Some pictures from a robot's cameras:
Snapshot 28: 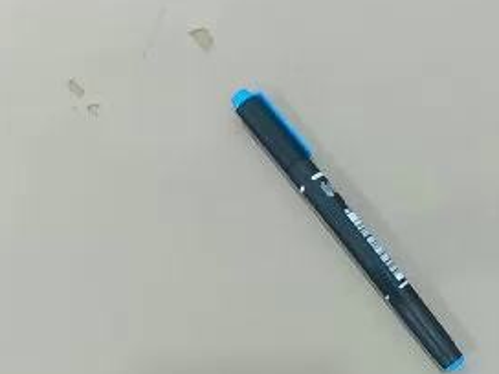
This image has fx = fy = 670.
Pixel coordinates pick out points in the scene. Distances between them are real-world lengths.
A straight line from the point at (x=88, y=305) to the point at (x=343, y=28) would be 153 mm long.
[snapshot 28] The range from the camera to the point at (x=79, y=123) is 277 mm.
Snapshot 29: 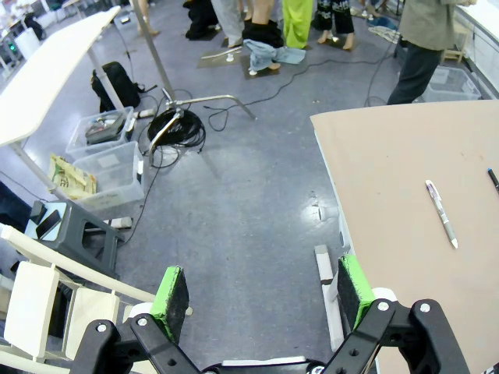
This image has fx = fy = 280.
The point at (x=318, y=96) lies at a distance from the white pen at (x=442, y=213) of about 1703 mm.
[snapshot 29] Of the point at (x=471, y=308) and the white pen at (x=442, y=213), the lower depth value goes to the point at (x=471, y=308).
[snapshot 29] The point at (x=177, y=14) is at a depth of 3362 mm.
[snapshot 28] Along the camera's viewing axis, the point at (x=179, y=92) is 272 mm out.
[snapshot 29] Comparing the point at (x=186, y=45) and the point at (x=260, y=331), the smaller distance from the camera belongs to the point at (x=260, y=331).
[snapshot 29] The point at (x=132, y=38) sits 3188 mm from the camera.
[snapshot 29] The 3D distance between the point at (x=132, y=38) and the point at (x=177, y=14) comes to 727 mm.
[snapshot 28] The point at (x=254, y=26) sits 274 mm from the camera.
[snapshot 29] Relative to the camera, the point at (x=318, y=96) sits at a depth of 1952 mm.
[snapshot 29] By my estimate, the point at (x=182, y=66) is 2458 mm from the camera.
